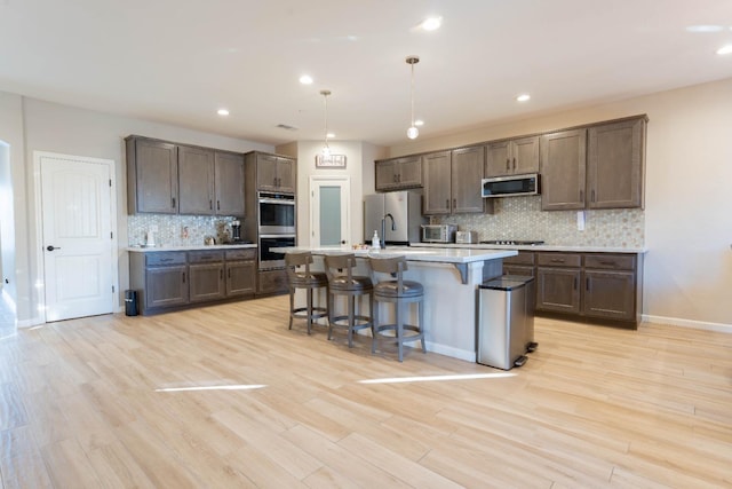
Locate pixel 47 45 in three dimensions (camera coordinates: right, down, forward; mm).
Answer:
(-2789, -1743, 3188)

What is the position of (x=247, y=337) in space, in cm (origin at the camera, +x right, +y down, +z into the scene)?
(-131, 102, 402)

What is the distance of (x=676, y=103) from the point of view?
14.1 ft

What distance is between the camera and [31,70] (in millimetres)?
3684

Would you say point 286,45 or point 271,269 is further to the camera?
point 271,269

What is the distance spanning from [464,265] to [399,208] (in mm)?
3215

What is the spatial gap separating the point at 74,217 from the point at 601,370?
6.27 m

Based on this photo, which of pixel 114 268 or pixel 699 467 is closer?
pixel 699 467

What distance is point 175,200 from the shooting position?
18.1ft

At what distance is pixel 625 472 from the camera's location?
5.75 ft

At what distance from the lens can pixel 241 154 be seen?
6.30 m

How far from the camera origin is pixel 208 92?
432 centimetres

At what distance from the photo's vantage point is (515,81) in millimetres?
4062

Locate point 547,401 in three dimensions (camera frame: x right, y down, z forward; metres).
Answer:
(1.23, 1.07, 2.48)

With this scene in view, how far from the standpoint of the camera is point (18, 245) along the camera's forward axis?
4.41m

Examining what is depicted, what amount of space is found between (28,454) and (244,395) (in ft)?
3.76

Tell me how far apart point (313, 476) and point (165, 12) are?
326cm

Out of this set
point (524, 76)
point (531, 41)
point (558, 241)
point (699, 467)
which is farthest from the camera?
point (558, 241)

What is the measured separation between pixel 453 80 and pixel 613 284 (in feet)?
9.77

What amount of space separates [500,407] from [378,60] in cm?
317

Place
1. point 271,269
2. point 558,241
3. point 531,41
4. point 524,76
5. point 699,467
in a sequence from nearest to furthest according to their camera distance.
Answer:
point 699,467 → point 531,41 → point 524,76 → point 558,241 → point 271,269

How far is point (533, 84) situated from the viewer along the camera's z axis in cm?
413

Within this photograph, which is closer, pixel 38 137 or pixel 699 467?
pixel 699 467
